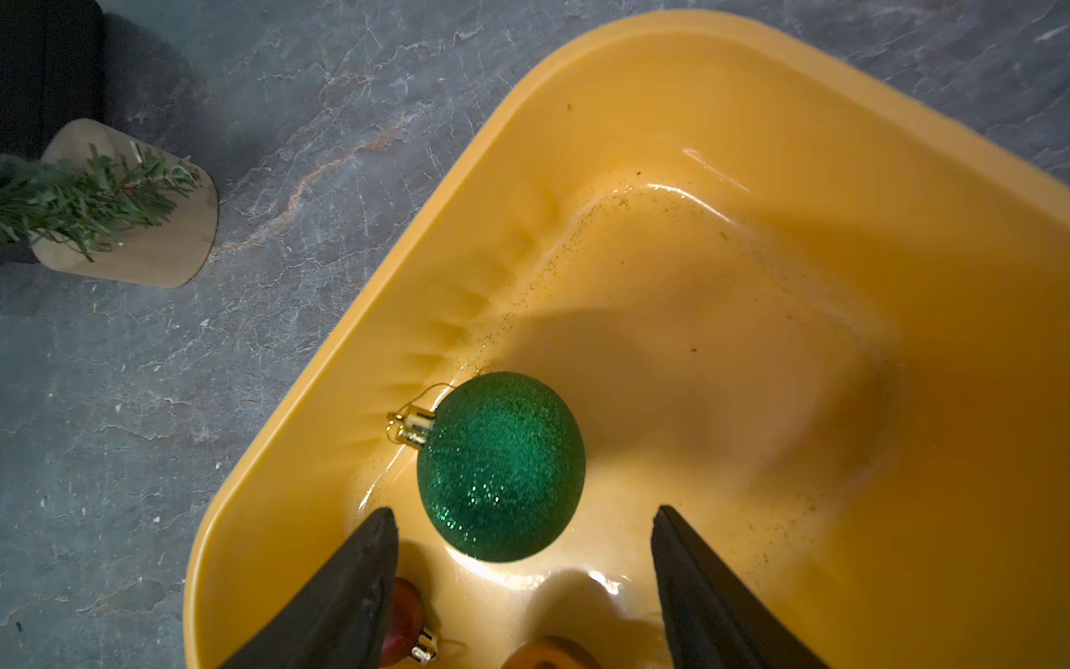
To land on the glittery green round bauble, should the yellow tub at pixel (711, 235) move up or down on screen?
down
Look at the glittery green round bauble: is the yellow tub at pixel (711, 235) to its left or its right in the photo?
right
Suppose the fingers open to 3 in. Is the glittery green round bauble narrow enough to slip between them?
yes
